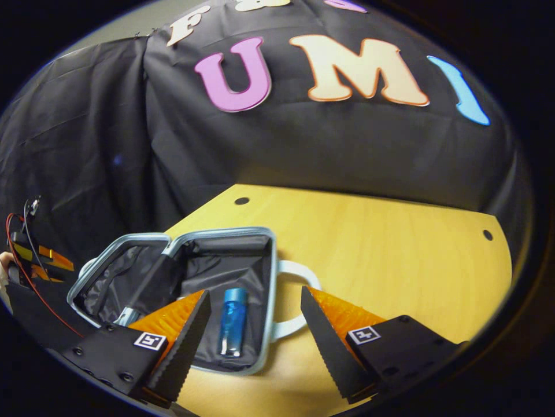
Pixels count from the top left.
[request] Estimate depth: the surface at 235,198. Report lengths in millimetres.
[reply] 682
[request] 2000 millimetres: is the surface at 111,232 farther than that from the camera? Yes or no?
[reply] no
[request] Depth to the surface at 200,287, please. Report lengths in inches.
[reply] 12.4
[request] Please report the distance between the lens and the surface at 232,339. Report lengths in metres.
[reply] 0.205
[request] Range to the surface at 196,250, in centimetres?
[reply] 38.4
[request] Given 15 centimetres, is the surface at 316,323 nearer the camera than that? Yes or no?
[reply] yes
